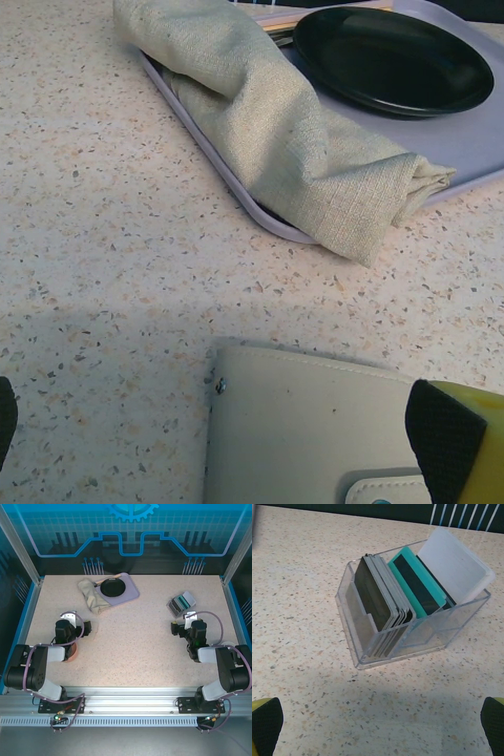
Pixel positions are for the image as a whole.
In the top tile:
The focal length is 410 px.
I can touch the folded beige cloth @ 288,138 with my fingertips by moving four centimetres to the right, three centimetres up and fourteen centimetres forward.
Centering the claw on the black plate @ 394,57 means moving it fifteen centimetres to the right and six centimetres up.
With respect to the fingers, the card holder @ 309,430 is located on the right.
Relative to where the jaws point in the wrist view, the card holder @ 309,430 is six centimetres down.
